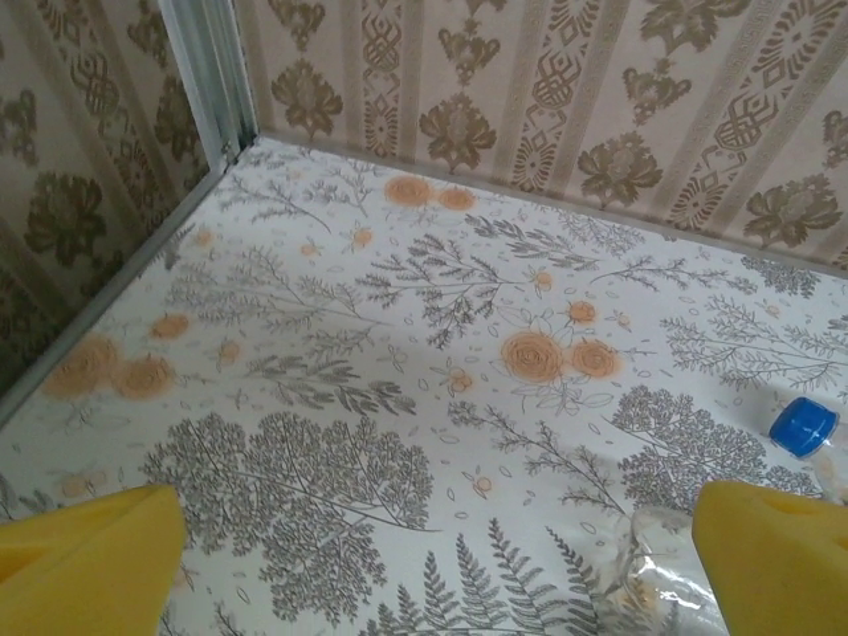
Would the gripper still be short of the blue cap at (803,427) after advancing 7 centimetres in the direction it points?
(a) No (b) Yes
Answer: b
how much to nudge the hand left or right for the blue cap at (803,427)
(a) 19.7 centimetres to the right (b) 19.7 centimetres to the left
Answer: a
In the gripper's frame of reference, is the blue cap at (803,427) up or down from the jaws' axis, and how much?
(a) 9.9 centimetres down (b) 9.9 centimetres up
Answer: a
